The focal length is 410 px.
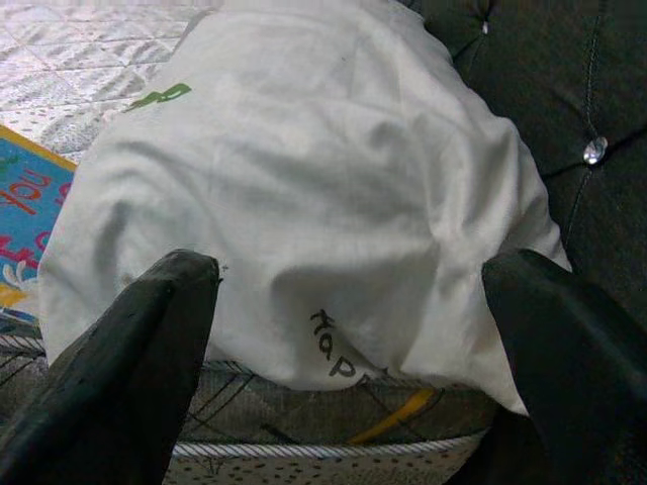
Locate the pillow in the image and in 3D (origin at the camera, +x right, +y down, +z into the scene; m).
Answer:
(302, 181), at (-0.012, -0.031, 0.227)

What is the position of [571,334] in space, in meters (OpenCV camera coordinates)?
(0.042, 0.016, 0.069)

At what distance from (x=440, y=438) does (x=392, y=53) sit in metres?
0.298

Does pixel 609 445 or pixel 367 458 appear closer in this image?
pixel 609 445

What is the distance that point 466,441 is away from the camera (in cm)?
32.5

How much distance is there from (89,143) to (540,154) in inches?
17.63

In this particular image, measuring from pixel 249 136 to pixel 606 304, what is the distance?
20.1cm

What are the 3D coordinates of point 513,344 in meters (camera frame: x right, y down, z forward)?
(0.042, 0.023, 0.091)

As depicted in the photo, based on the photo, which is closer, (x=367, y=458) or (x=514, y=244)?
(x=514, y=244)

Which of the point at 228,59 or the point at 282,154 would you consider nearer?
the point at 282,154

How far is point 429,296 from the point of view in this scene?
23.7 centimetres

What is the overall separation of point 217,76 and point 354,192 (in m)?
0.136

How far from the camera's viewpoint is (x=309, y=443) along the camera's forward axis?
0.303 meters

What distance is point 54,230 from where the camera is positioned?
0.254 meters

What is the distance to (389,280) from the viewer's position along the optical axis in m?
0.234

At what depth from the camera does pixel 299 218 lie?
0.744 feet

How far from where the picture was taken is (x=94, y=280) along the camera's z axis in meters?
0.245

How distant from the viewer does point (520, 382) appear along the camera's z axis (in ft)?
0.287
